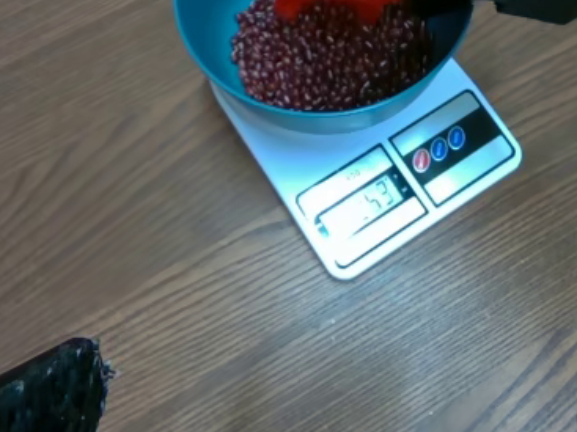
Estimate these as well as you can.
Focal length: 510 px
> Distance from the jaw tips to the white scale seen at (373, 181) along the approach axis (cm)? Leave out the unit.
23.0
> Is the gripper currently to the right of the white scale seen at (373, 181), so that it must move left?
No.
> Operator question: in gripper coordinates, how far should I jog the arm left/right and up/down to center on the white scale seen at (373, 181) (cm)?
right by 1.4, down by 7.0
